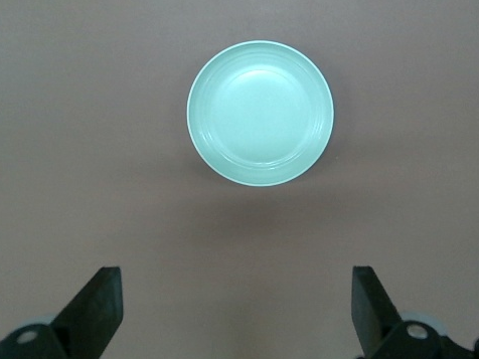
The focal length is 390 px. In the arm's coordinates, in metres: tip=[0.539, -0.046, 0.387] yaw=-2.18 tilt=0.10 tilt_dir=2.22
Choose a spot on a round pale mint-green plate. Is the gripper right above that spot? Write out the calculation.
Round pale mint-green plate: at (261, 103)
Spot straight below the gripper: (263, 122)
Offset right in the picture ≈ -0.003 m
Offset up in the picture ≈ 0.027 m
Picture right, in the arm's axes = (cos(yaw), sin(yaw)) = (cos(-2.18), sin(-2.18)) = (-0.572, -0.820)
Picture up, in the arm's axes = (-sin(yaw), cos(yaw)) = (0.820, -0.572)
Move = offset right × picture right + offset up × picture up = -0.003 × (-0.572, -0.820) + 0.027 × (0.820, -0.572) = (0.024, -0.013) m
Goal = tip + move = (0.539, -0.046) + (0.024, -0.013) = (0.563, -0.059) m
Length of the move = √(0.024² + (-0.013)²) = 0.027 m
Lined up (within 0.02 m)? 0.027 ≥ 0.02, so no
